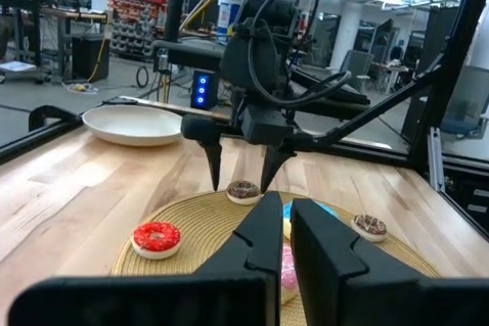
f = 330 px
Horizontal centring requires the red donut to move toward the right.
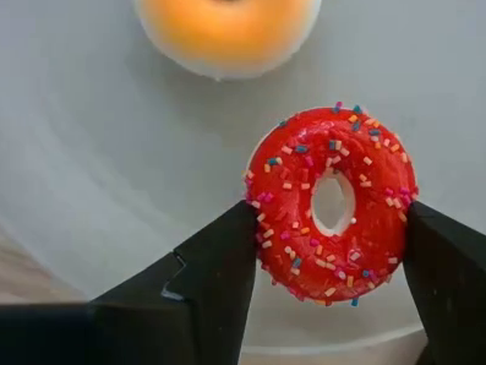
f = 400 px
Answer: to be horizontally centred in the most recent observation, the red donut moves left.
